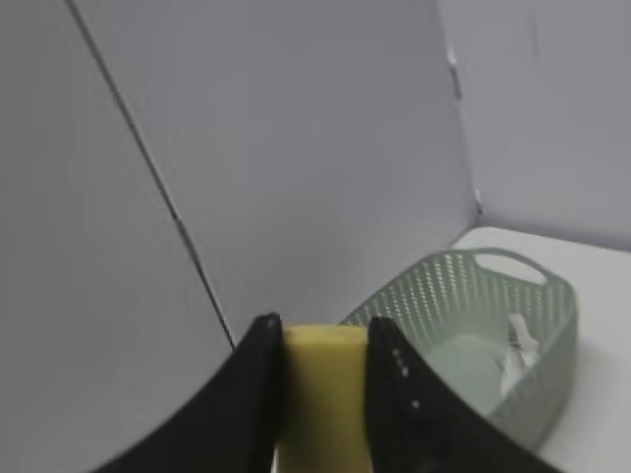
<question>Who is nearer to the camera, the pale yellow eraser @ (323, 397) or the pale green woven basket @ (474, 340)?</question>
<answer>the pale yellow eraser</answer>
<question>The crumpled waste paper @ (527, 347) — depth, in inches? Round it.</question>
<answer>18 in</answer>
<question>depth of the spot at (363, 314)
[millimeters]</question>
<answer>470 mm</answer>
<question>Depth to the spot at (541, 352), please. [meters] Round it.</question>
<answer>0.35 m</answer>
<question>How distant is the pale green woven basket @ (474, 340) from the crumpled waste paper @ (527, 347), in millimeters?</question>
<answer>64 mm</answer>
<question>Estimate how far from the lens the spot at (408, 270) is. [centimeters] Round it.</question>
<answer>50 cm</answer>
